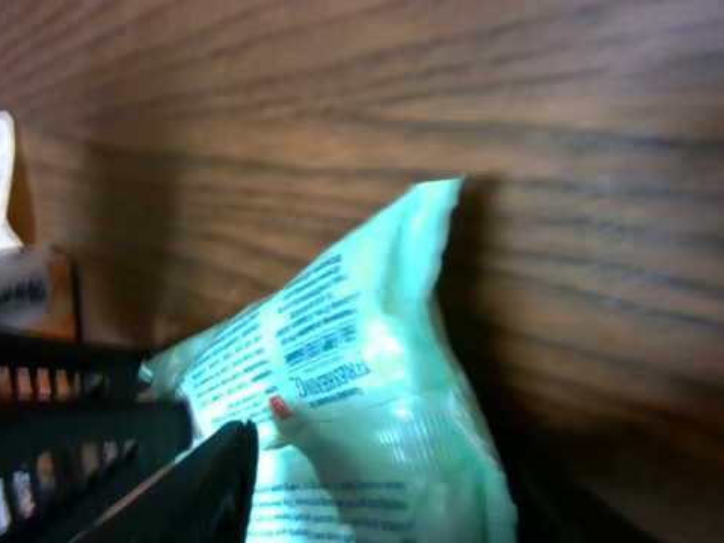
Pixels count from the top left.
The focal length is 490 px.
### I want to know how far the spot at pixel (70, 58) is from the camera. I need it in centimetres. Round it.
17 centimetres

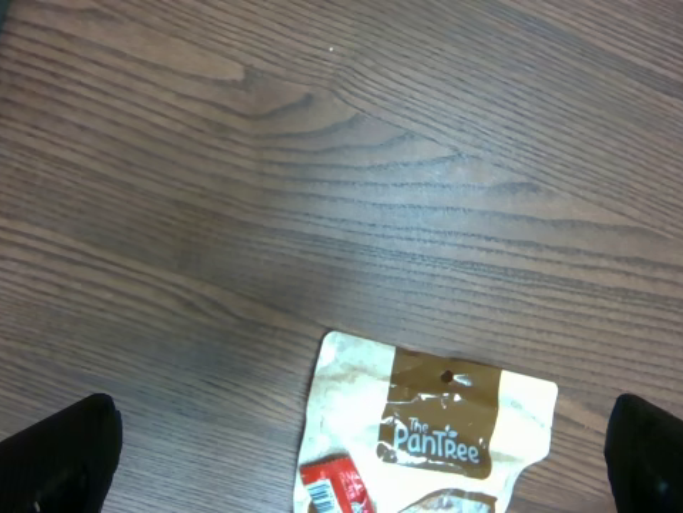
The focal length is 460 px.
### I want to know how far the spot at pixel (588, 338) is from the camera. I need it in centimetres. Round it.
29 centimetres

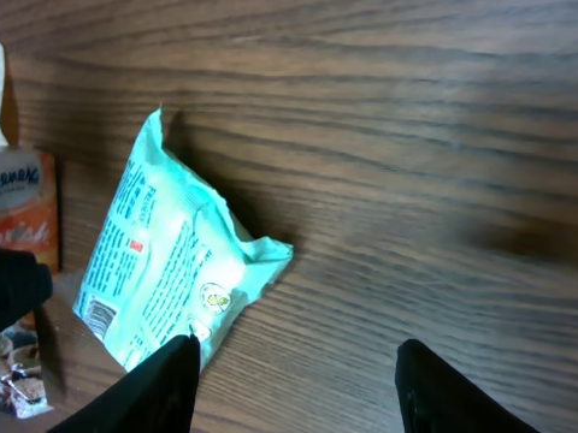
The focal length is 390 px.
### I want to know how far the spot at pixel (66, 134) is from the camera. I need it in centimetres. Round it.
20 centimetres

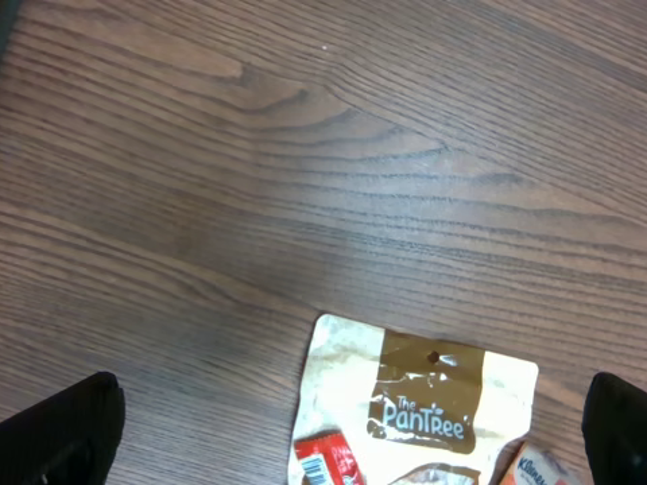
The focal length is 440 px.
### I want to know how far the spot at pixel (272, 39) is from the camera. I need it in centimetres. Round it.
26 centimetres

